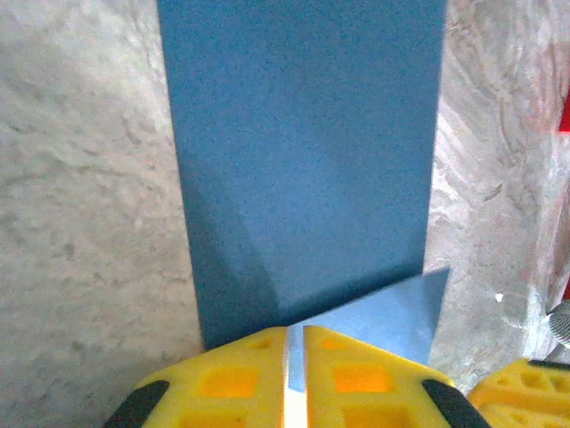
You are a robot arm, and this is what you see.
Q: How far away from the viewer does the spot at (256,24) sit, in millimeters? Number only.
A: 72
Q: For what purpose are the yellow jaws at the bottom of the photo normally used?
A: Gripping objects
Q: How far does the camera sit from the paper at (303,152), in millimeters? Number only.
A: 89
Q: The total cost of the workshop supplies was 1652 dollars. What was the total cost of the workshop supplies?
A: 1652 dollars
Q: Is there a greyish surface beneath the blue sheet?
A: Yes, the blue sheet lies on a greyish surface.
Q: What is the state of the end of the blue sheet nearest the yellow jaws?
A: Folded over
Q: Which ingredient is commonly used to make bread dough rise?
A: Yeast
